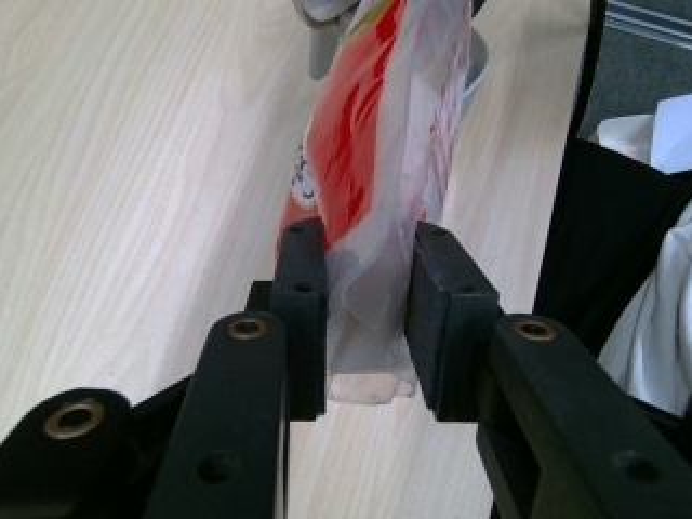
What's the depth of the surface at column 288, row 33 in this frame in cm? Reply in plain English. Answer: The camera is separated from the surface at column 288, row 33 by 38.2 centimeters.
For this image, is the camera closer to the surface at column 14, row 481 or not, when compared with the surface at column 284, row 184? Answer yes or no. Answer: Yes.
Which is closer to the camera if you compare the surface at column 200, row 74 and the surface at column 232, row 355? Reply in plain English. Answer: Comparing how far the surface at column 200, row 74 and the surface at column 232, row 355 are from the camera, the nearer is the surface at column 232, row 355.
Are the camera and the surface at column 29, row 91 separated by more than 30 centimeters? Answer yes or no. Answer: Yes.
